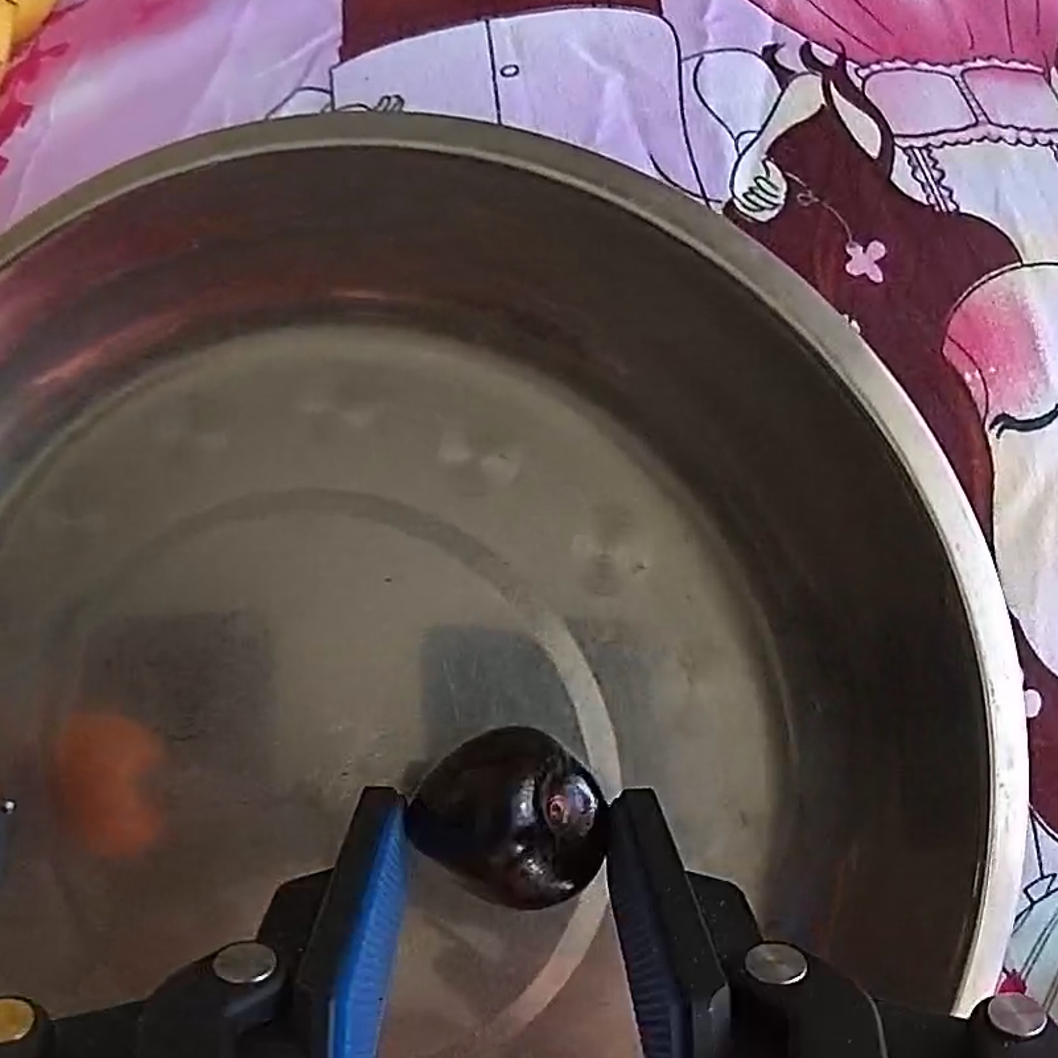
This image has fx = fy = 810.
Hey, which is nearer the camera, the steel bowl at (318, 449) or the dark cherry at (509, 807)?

The dark cherry

